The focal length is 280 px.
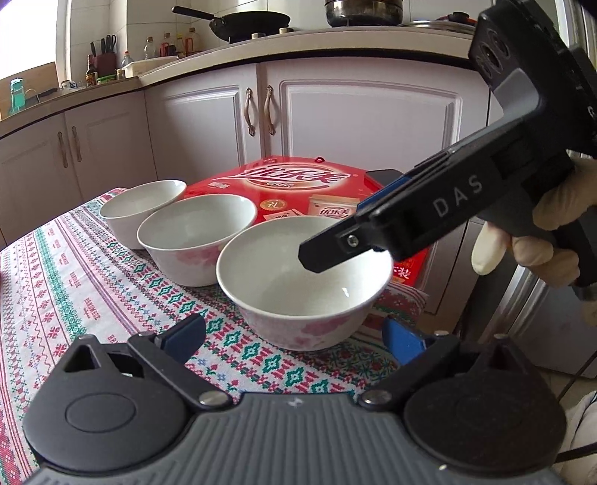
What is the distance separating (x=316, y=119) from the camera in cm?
65.1

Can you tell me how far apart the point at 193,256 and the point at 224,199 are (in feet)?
0.321

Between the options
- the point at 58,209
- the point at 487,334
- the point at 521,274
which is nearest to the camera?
the point at 521,274

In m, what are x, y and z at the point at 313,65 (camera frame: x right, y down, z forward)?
(0.044, -0.457, 0.575)

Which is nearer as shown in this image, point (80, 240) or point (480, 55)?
point (480, 55)

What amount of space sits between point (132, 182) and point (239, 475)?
126.0 cm

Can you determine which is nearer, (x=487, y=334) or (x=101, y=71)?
(x=487, y=334)

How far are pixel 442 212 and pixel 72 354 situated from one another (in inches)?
5.23

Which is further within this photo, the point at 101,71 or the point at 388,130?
the point at 101,71

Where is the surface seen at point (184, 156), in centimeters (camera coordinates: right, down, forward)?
(-43.2, -36.6, 97.3)

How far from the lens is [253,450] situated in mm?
42

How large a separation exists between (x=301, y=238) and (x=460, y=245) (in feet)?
1.898

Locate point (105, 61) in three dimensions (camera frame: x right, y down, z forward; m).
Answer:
(-0.993, -0.989, 0.937)

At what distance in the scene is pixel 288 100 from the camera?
2.179 ft

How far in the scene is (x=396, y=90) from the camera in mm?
517

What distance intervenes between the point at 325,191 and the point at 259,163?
0.212 m

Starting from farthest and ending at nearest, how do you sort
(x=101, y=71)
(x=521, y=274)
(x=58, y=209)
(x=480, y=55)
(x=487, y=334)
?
1. (x=101, y=71)
2. (x=58, y=209)
3. (x=487, y=334)
4. (x=521, y=274)
5. (x=480, y=55)

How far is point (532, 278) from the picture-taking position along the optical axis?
1.082 ft

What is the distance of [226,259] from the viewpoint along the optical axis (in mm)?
180

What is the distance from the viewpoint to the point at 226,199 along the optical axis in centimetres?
27.2

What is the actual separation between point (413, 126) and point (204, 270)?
55.6 cm

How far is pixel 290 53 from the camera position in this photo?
57.1 cm

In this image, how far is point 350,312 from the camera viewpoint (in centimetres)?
13.5
